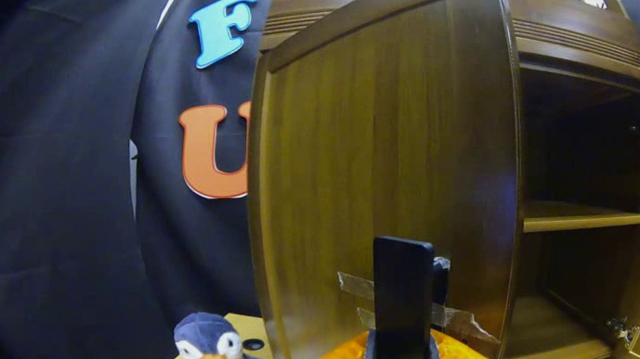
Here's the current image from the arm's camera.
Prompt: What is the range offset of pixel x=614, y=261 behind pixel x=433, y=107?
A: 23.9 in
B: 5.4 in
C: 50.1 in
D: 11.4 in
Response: B

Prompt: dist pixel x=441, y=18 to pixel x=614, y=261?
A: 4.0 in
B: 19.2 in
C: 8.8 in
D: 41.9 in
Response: B

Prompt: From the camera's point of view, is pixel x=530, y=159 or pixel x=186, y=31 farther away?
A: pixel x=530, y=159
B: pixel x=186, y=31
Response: B

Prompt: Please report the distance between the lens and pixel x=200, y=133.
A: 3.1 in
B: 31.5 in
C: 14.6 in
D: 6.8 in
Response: B

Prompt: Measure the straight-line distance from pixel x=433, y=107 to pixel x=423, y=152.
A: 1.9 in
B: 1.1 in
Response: B

